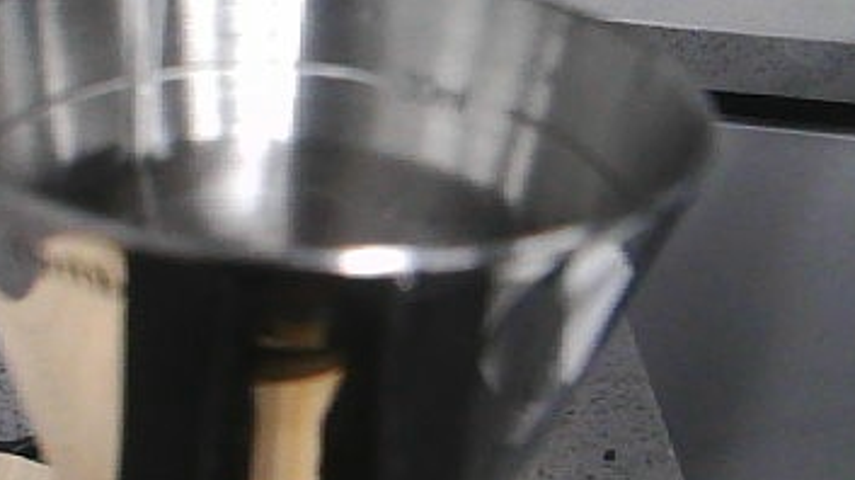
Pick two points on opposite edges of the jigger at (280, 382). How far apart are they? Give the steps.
True span ≈ 3.7 cm
Edge pixels: (46, 459), (642, 265)
Span in the image = √((642 - 46)² + (459 - 265)²) = 627 px
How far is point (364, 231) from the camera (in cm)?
10.4
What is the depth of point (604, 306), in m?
0.064
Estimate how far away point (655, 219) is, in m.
0.064
